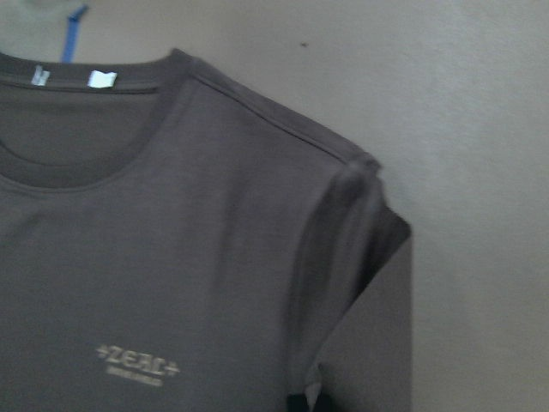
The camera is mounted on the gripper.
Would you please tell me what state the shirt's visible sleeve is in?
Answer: Folded over
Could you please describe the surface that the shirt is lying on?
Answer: The shirt is lying on a plain, light greyish surface.
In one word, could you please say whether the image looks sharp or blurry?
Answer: Blurry
How much is the distance from the doubled-over sleeve @ 360,257 to the surface at 225,312 (cm)?
Answer: ~9.4 centimetres
